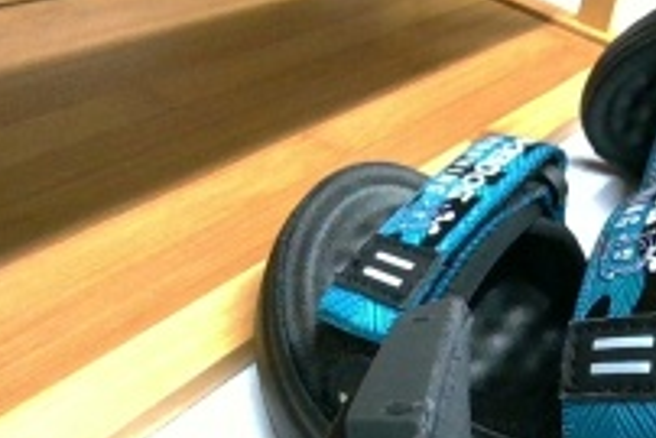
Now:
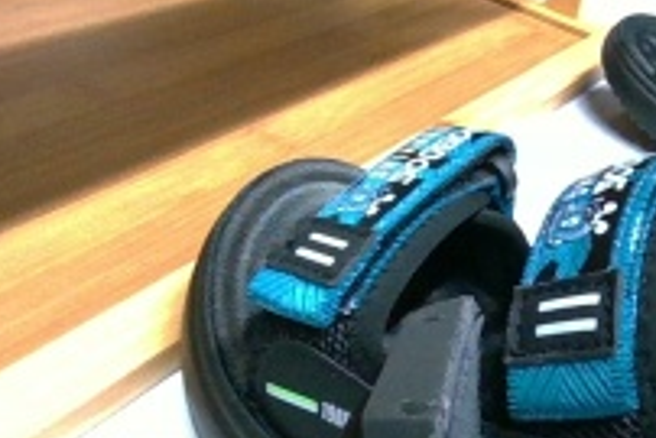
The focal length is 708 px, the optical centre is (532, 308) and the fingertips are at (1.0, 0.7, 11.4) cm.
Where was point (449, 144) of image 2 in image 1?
[503, 157]
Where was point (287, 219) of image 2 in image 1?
[348, 223]
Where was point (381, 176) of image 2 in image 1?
[439, 192]
